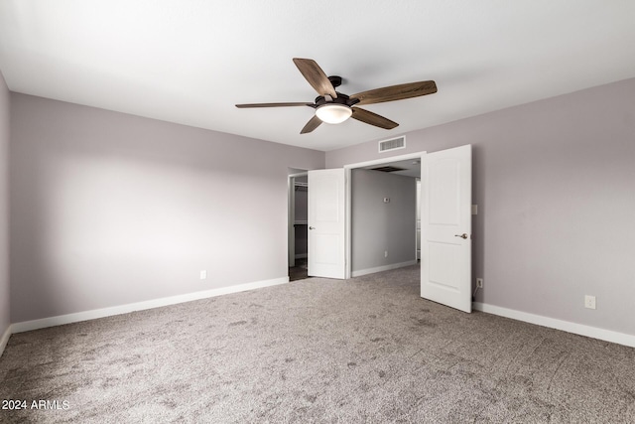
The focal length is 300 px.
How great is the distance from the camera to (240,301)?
4125 millimetres

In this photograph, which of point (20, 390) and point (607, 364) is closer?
point (20, 390)

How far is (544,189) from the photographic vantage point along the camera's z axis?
3.30 metres

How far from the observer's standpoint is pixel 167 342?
111 inches

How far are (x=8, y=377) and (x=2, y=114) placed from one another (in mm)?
2293

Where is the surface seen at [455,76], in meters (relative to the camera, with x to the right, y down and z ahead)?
(1.29, -1.26, 2.75)

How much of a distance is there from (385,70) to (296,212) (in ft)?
19.9

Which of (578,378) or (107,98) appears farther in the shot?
(107,98)

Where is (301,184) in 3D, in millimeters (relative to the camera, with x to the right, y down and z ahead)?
(-444, -754, 8016)

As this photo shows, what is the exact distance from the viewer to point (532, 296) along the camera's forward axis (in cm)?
338

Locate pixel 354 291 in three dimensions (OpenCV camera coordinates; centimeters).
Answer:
(59, 126, 469)

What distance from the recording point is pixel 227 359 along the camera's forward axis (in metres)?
2.48

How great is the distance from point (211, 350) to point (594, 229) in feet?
12.8

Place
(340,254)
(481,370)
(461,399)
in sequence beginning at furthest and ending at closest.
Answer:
(340,254)
(481,370)
(461,399)

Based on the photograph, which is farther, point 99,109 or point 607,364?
point 99,109

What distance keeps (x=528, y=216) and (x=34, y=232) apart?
549 centimetres

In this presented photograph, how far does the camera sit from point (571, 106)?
10.2 feet

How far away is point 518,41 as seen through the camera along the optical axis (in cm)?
218

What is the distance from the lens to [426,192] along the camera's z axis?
13.9ft

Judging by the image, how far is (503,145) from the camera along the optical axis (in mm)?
3607

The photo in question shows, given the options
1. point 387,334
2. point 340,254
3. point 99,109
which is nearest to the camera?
point 387,334

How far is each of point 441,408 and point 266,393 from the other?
3.71 feet

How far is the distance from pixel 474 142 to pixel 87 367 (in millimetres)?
4682
